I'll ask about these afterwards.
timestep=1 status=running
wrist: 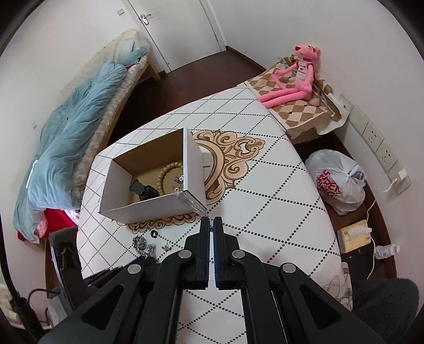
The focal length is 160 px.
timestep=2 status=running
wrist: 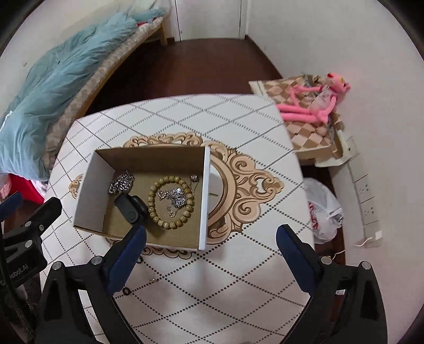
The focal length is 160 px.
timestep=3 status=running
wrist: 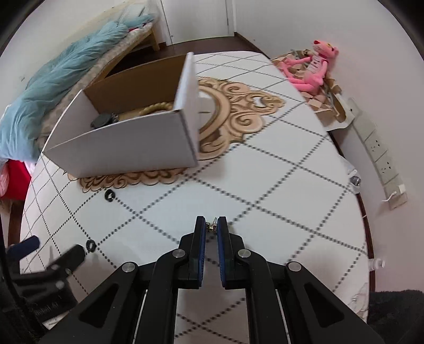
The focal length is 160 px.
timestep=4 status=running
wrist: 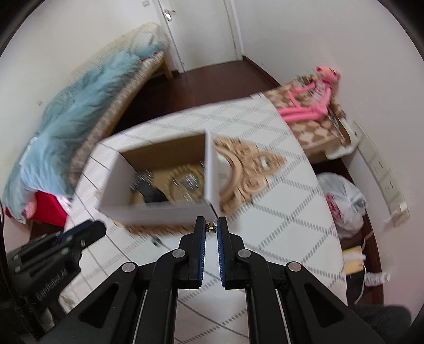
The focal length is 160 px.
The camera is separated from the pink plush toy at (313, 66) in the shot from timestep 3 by 0.455 m.
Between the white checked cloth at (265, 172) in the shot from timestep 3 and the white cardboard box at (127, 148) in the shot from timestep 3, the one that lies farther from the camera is the white checked cloth.
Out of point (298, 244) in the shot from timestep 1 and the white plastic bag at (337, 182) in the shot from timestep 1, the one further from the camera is the white plastic bag at (337, 182) in the shot from timestep 1.
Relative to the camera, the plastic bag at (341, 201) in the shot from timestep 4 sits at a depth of 0.424 m.
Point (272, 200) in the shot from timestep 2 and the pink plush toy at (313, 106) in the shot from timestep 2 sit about 0.594 m from each other.
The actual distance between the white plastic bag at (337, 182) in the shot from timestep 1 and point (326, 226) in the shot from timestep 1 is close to 0.354 m.
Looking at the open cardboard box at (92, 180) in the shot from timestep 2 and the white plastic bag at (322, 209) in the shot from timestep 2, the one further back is the white plastic bag.
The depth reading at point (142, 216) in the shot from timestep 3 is 0.141 m.
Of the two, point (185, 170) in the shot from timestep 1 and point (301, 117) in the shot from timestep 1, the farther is point (301, 117) in the shot from timestep 1.
